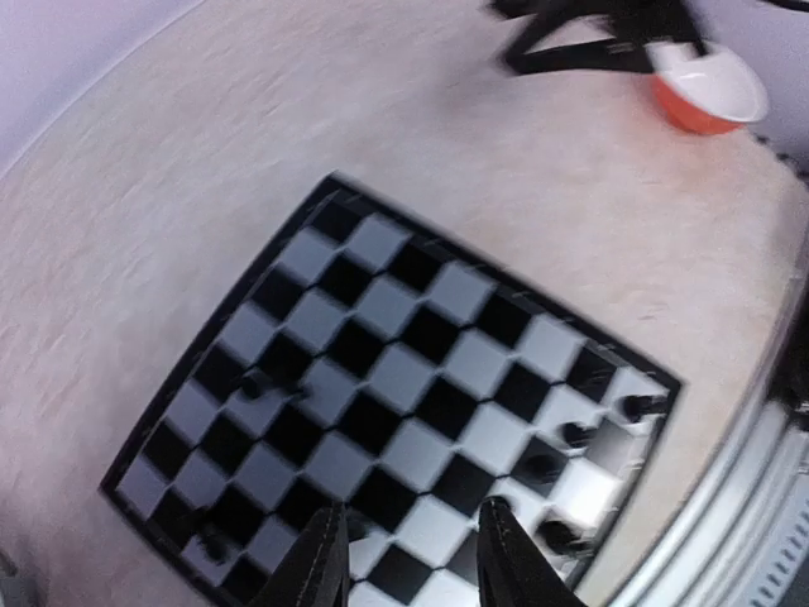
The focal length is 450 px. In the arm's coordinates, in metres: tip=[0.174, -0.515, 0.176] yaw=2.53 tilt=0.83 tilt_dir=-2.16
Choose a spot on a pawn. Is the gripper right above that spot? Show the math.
Pawn: pixel (577, 435)
Spot straight below the gripper: (417, 493)
Gap right in the image: about 0.095 m
Gap up in the image: about 0.027 m
Image right, in the arm's axes = (cos(yaw), sin(yaw)) = (cos(2.53), sin(2.53)) = (-0.819, 0.574)
Image up, in the arm's axes = (-sin(yaw), cos(yaw)) = (-0.574, -0.819)
Move = gap right * image right + gap up * image up = 0.095 * (-0.819, 0.574) + 0.027 * (-0.574, -0.819) = (-0.093, 0.032) m
Target = tip + move = (0.174, -0.515) + (-0.093, 0.032) = (0.081, -0.483) m
Length of the move = sqrt((-0.093)^2 + 0.032^2) = 0.098 m
Lined up (within 0.02 m)? 0.098 >= 0.02, so no
